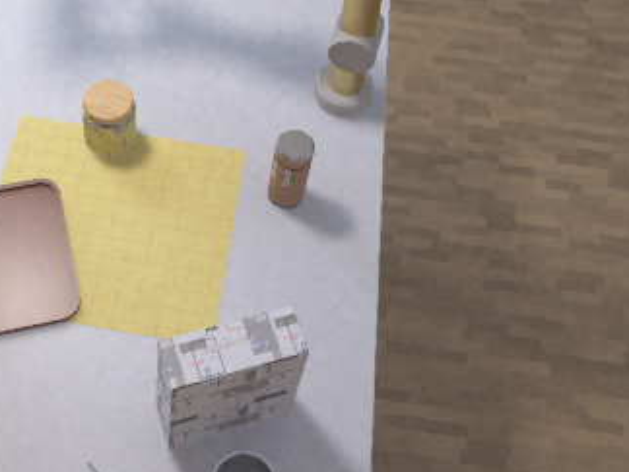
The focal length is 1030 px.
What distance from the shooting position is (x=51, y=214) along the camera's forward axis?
1450 mm

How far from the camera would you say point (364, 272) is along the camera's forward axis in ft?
4.850

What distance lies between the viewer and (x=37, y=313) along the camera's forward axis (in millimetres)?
1376

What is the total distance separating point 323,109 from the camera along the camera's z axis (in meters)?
1.602

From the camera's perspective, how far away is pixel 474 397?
2.124 m

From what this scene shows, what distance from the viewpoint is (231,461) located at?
1.258m

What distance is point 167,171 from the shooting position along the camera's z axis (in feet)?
4.967

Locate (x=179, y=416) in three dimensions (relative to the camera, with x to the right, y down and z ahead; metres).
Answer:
(-0.158, 0.207, 1.224)

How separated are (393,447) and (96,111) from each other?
37.54 inches

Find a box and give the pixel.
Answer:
(230,377)

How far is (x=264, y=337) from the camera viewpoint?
1.185 meters

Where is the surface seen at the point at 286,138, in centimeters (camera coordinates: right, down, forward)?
(-3.8, -13.3, 140.9)

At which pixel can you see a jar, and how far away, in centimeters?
(109, 117), 143.2 centimeters
